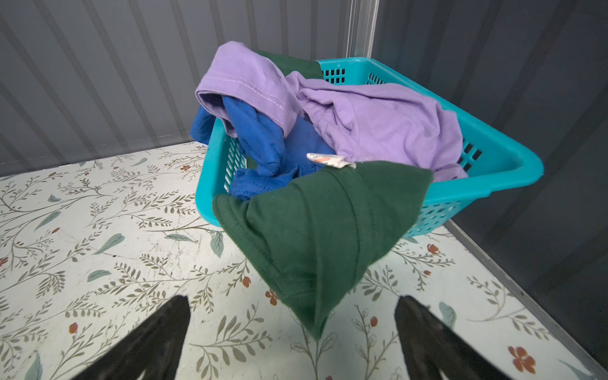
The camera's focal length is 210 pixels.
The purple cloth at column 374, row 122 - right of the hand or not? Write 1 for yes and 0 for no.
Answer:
1
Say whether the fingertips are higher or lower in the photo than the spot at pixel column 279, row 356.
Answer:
higher
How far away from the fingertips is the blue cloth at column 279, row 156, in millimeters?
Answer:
86
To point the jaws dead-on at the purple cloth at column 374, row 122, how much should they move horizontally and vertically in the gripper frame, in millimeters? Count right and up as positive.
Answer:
93, 40
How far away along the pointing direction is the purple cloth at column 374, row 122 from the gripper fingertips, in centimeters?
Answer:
18.0
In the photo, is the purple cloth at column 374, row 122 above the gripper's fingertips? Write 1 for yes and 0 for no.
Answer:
1
